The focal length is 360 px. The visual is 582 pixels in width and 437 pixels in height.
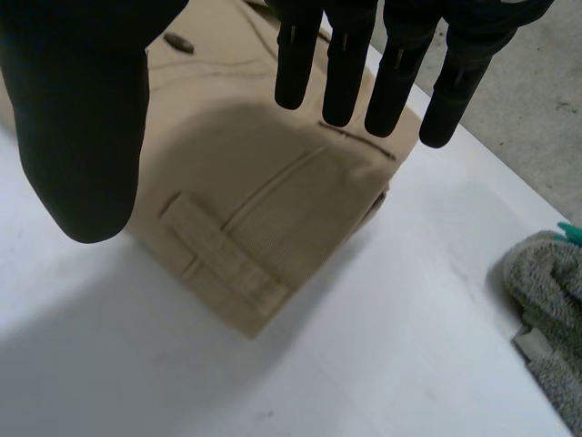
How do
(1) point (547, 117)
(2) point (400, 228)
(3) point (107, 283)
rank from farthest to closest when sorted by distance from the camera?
(1) point (547, 117), (2) point (400, 228), (3) point (107, 283)

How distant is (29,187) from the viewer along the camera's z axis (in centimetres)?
14.4

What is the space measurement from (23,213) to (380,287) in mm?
181

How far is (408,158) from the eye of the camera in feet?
1.186

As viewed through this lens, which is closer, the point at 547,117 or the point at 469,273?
the point at 469,273

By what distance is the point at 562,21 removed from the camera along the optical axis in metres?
0.473

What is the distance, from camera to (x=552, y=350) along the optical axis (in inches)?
9.09

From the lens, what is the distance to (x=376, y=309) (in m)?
0.200

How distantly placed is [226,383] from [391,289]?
0.120m

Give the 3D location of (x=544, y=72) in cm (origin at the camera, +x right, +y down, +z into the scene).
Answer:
(36.2, -20.2, 50.1)

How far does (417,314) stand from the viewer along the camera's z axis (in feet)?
0.707

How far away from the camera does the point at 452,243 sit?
0.961ft

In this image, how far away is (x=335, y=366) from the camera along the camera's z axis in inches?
6.45

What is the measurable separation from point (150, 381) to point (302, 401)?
2.40 inches

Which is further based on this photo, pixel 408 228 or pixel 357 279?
pixel 408 228

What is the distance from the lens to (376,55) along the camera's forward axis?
58.4cm

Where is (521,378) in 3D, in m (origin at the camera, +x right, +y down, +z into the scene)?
(0.149, 0.104, 0.226)

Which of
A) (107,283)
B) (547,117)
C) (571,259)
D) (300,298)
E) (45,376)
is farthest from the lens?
(547,117)

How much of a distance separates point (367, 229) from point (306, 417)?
0.133 m

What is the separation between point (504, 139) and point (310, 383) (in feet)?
1.825

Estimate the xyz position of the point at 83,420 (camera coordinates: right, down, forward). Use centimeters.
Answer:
(-6.2, 6.2, 10.7)
